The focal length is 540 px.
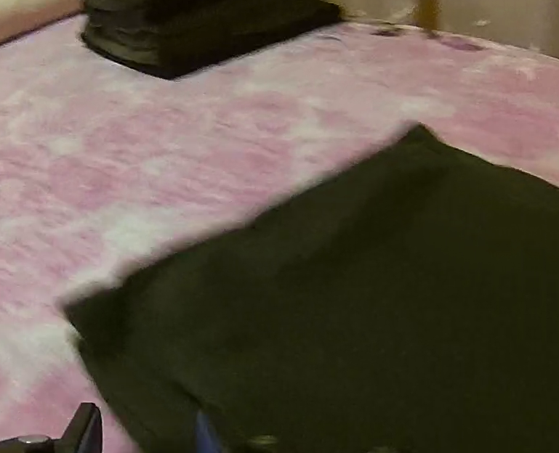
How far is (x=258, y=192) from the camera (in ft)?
1.215

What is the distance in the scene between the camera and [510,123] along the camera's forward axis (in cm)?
46.2

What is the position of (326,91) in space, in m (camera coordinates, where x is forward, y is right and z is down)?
(0.532, 0.050, -0.136)

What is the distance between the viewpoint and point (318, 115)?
482mm

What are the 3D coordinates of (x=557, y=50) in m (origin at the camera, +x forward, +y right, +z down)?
(0.980, 0.598, -0.376)

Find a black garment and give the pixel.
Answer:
[401,302]

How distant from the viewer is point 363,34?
2.281 ft

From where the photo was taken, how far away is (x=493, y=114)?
47.9 centimetres

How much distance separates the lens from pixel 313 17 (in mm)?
701

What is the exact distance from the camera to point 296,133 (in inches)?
17.70

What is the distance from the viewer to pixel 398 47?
0.647 metres
